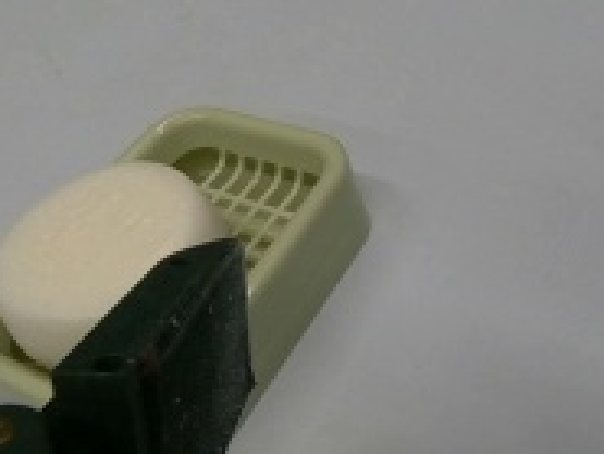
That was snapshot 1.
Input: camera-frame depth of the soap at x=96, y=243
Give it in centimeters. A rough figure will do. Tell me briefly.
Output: The depth of the soap at x=96, y=243 is 21 cm.
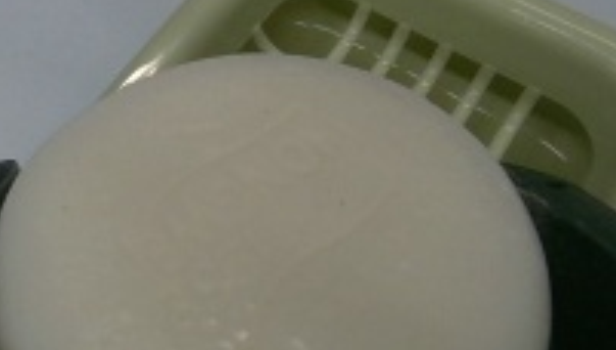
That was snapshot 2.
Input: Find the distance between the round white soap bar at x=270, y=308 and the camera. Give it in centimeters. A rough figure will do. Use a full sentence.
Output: The round white soap bar at x=270, y=308 has a depth from the camera of 7 cm.
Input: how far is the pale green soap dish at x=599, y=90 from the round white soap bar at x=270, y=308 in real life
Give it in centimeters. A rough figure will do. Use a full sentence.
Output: The distance separating the round white soap bar at x=270, y=308 and the pale green soap dish at x=599, y=90 is roughly 8 cm.
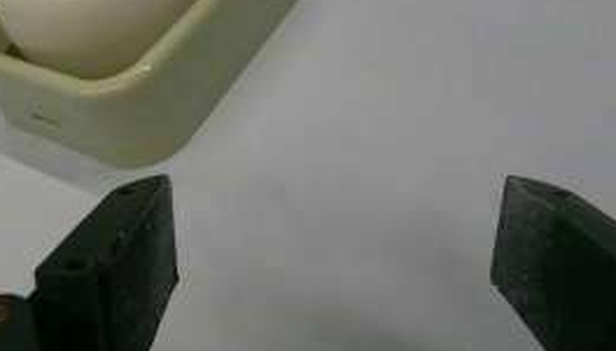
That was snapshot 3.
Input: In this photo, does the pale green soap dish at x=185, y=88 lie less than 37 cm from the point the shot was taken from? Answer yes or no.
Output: yes
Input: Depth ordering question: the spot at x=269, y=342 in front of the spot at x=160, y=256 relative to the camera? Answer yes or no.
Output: no
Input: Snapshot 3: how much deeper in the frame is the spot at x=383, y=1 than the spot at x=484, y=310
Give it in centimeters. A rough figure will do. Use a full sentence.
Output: Relative to the spot at x=484, y=310, the spot at x=383, y=1 is further back by 8 cm.
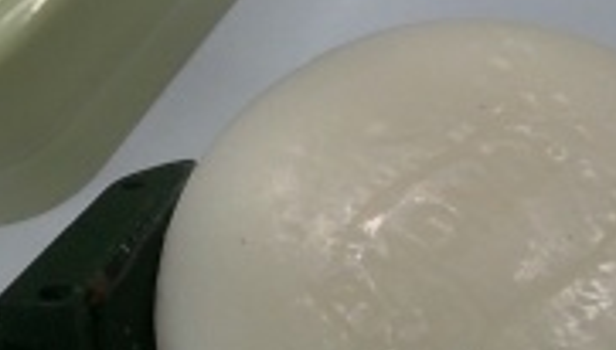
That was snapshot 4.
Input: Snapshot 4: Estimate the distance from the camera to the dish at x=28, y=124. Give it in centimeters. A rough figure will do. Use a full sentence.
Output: The picture puts the dish at x=28, y=124 at a depth of 12 cm.
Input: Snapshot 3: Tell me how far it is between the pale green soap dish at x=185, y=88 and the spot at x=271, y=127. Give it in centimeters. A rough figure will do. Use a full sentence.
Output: The pale green soap dish at x=185, y=88 and the spot at x=271, y=127 are 3 cm apart.
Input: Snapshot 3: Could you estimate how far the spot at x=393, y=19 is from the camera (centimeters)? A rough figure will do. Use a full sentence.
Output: The spot at x=393, y=19 has a depth from the camera of 20 cm.
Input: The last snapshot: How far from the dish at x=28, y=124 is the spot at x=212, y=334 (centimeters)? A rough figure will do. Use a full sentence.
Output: The dish at x=28, y=124 lies at a distance from the spot at x=212, y=334 of about 6 cm.
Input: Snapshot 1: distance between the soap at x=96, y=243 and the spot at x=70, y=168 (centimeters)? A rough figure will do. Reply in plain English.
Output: Straight-line distance, the soap at x=96, y=243 to the spot at x=70, y=168: 13 cm.
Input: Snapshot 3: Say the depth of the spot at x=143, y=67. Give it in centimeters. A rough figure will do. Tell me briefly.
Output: The camera depth at the spot at x=143, y=67 is 15 cm.
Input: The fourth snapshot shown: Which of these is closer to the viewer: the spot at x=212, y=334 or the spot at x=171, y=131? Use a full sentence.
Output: Out of the spot at x=212, y=334 and the spot at x=171, y=131, closest to the camera is the spot at x=212, y=334.
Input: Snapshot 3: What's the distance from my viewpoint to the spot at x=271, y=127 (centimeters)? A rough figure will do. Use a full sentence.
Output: The z-distance from the camera to the spot at x=271, y=127 is 18 cm.
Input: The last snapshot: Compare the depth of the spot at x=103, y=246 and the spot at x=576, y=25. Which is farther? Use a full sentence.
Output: Seen from the camera, of the spot at x=103, y=246 and the spot at x=576, y=25 the further one is the spot at x=576, y=25.
